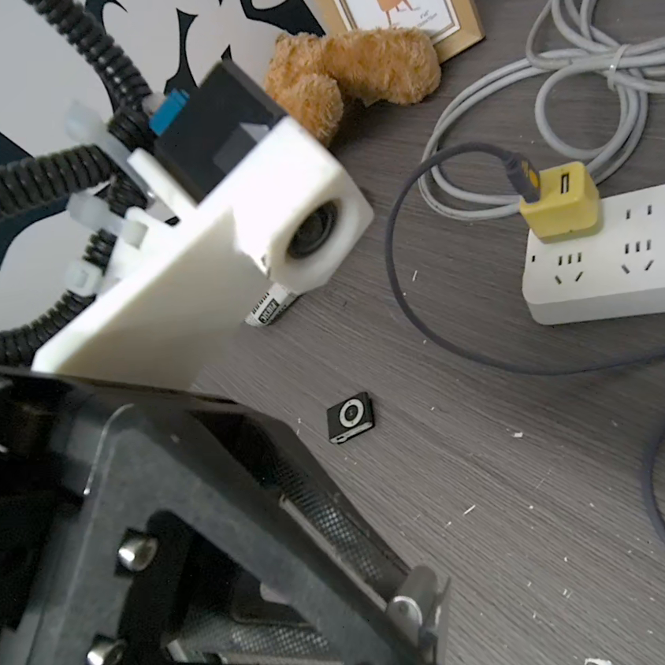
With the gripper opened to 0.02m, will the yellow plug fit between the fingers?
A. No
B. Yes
A. No
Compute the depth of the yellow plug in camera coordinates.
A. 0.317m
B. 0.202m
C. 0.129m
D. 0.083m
A. 0.317m
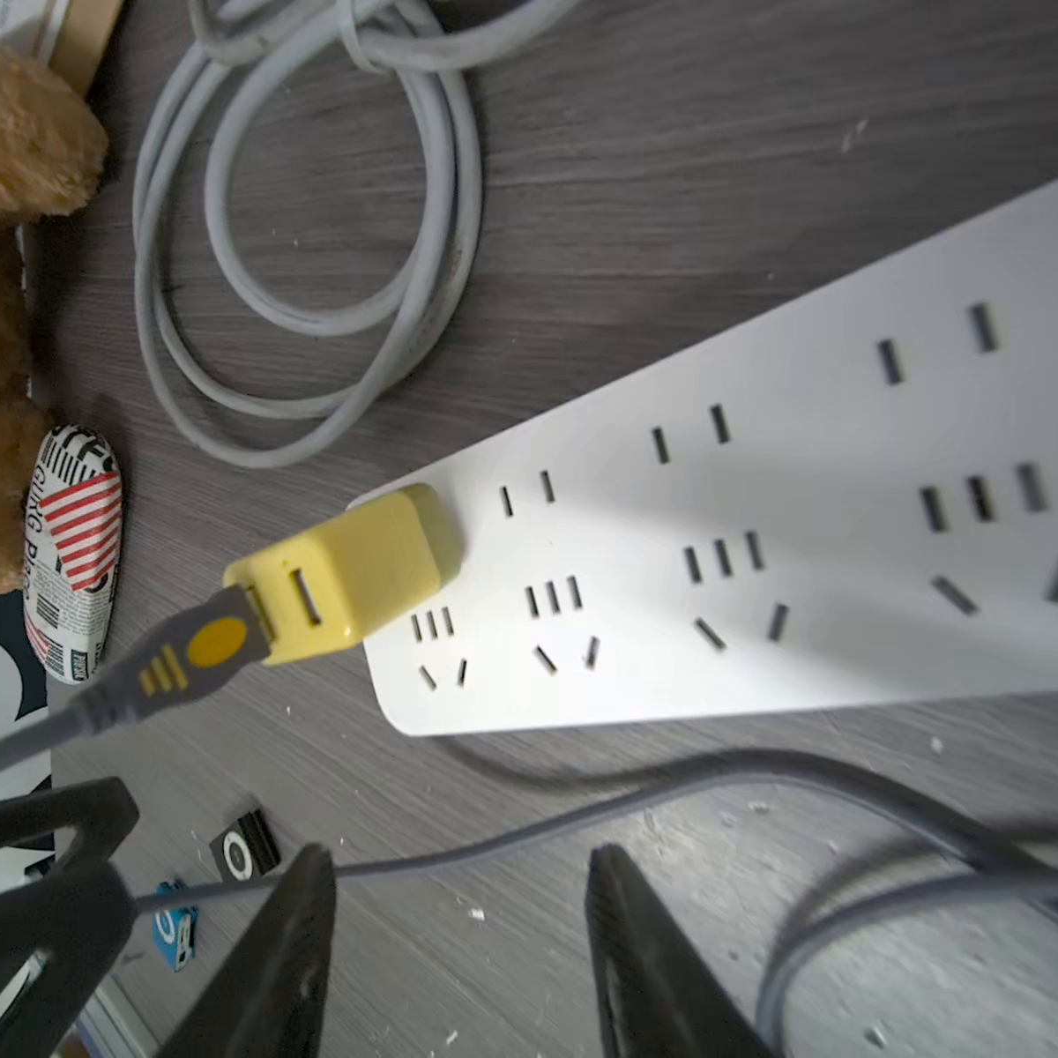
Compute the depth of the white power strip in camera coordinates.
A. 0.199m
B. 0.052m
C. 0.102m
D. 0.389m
C. 0.102m
